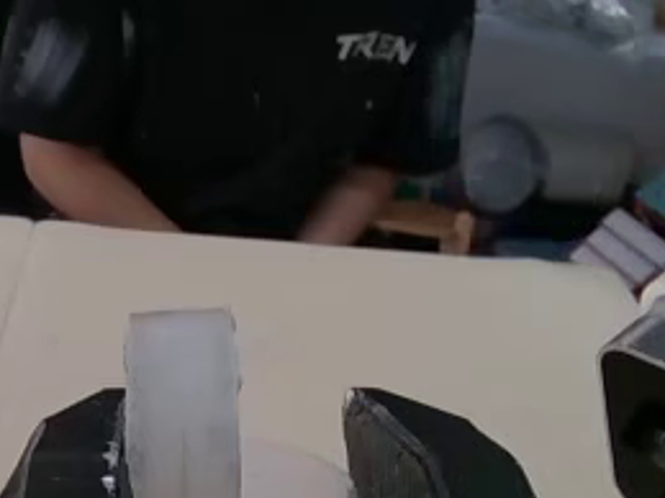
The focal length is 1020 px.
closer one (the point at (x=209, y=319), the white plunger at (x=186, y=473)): The white plunger at (x=186, y=473)
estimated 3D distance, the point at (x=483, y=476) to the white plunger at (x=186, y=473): 25 millimeters
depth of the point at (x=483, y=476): 81 millimeters
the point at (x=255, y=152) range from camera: 946 millimeters
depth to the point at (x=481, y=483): 80 millimeters
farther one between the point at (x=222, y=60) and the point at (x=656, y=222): The point at (x=656, y=222)
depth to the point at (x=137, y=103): 915 millimeters
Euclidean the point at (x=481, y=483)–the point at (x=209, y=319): 40 millimeters
